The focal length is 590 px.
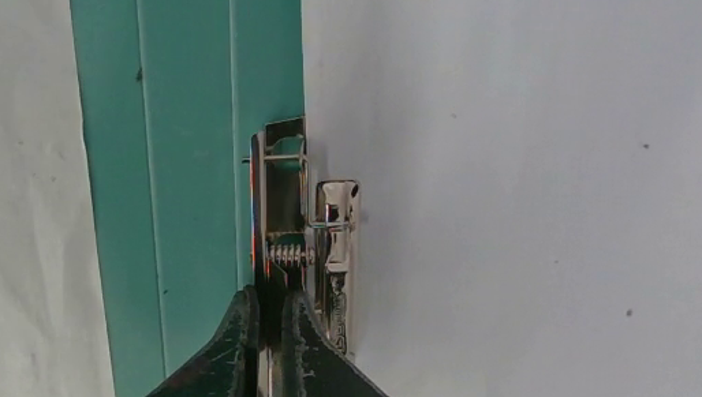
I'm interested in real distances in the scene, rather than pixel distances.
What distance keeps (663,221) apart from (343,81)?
4.29 inches

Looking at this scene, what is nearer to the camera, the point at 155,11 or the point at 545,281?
the point at 155,11

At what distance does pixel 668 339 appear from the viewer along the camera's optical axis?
199 mm

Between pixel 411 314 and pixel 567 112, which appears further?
pixel 411 314

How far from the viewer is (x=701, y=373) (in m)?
0.201

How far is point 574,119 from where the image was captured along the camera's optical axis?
18.9 centimetres

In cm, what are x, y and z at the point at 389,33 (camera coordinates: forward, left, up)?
(19.1, -1.2, 5.2)

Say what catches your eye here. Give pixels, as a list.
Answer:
- metal clip (307, 231)

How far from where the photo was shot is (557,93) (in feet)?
0.616

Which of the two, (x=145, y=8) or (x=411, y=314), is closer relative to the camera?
(x=145, y=8)

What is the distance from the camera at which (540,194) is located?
195 mm

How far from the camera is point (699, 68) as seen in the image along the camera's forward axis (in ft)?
0.595

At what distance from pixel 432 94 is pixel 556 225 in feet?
0.190

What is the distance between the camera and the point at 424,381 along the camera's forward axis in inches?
8.51

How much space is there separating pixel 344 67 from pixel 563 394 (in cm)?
13.5

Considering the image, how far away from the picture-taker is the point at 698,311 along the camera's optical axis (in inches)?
7.72

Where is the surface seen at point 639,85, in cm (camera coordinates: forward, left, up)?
(18.5, -8.5, 3.3)

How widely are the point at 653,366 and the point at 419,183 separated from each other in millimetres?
98
